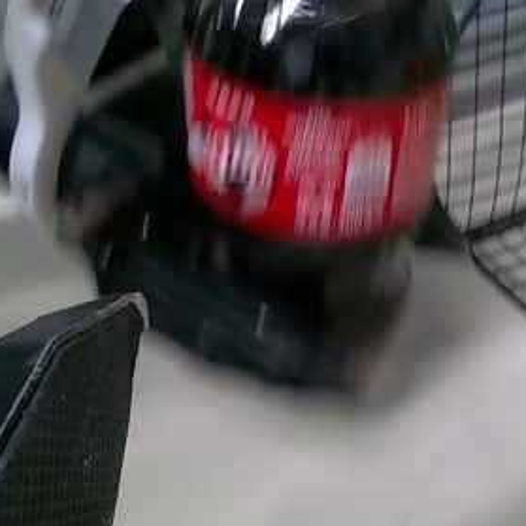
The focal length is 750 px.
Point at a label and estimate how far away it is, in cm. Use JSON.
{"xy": [327, 172], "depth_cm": 17.8}
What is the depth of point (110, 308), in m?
0.091
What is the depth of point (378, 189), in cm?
18.6
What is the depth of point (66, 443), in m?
0.073
